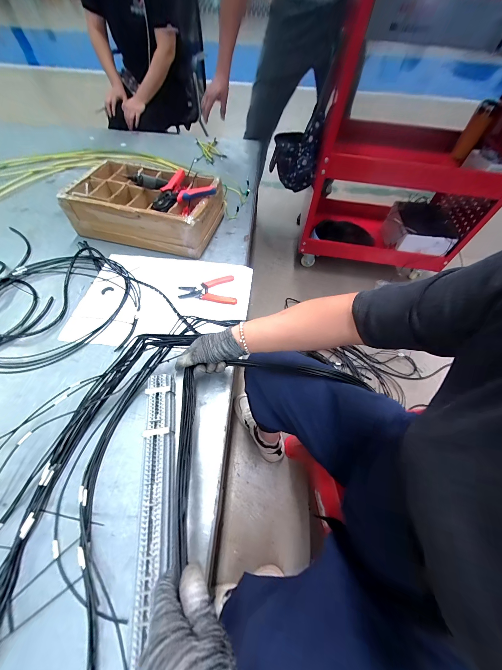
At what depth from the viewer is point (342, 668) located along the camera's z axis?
0.927ft

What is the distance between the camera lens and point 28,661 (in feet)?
0.94

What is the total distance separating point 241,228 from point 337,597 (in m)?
0.87

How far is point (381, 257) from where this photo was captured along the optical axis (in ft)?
4.17

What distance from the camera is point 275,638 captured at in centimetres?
29.9

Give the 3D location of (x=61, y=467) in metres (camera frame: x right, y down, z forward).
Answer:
(-0.320, 0.223, 0.398)

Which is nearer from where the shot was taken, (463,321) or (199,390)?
(463,321)

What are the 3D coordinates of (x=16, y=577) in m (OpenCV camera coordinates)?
(-0.329, 0.339, 0.331)

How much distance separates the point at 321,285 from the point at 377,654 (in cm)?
125.6

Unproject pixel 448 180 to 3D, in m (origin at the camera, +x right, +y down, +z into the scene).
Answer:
(0.841, -0.658, 1.003)

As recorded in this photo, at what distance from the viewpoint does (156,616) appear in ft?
0.68

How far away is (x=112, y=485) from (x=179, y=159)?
1605 mm

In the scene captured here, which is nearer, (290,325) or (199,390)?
(290,325)

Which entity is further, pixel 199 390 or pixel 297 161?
pixel 297 161

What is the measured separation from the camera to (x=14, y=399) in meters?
0.47

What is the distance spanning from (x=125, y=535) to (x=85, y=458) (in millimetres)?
140

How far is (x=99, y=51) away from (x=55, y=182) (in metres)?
0.96

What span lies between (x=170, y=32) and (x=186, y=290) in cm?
166.5

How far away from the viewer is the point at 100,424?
0.44m

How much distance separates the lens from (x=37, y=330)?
55.2cm

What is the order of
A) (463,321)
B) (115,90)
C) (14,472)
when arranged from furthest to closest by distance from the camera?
1. (115,90)
2. (14,472)
3. (463,321)

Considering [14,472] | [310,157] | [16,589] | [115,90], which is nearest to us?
[16,589]

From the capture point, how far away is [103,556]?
0.34 m
